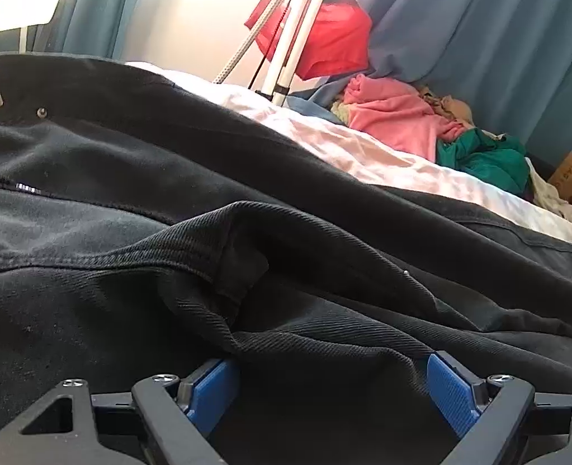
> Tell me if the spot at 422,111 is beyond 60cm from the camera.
Yes.
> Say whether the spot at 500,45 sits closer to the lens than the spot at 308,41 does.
No.
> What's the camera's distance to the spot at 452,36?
142cm.
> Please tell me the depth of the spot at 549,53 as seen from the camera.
140cm.
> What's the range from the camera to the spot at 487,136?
124cm.
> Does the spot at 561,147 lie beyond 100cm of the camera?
Yes.
